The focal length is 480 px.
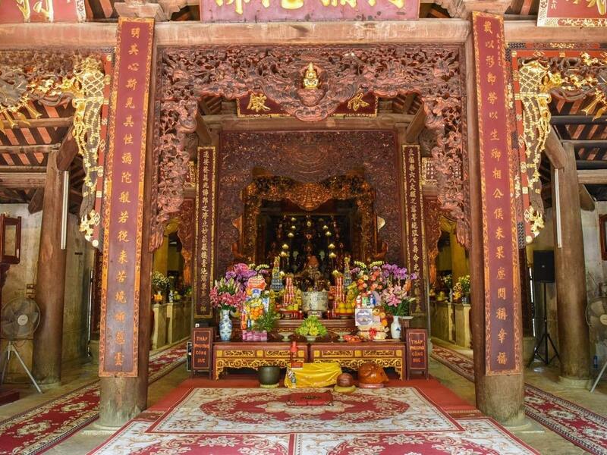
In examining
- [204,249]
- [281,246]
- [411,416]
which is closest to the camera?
[411,416]

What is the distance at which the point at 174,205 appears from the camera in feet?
14.1

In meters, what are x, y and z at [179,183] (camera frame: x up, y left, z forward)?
(0.40, 1.11, 4.34)

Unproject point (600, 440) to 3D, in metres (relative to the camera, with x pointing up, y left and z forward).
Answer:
(-1.60, -2.23, 3.62)

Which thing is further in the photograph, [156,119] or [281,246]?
[281,246]

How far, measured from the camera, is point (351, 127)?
742 cm

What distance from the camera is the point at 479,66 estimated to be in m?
4.24

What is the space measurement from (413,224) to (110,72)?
4612 millimetres

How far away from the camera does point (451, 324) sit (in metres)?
10.2

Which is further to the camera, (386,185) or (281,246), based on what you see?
(281,246)

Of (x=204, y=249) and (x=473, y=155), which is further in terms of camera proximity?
(x=204, y=249)

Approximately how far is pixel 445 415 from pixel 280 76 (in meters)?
3.33

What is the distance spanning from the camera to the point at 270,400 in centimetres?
464

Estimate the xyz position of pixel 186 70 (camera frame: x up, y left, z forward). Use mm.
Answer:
(1465, 1091, 4496)

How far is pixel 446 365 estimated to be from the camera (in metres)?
7.10

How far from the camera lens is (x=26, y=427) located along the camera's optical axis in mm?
4042

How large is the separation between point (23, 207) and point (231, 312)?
12.0 feet

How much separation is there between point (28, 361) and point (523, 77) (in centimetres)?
709

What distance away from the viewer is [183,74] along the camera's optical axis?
446cm

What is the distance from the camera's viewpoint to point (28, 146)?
640 centimetres

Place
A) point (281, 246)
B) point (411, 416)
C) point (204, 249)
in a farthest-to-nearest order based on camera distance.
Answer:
point (281, 246) → point (204, 249) → point (411, 416)

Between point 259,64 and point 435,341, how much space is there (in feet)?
25.6

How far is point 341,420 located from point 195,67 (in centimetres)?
339
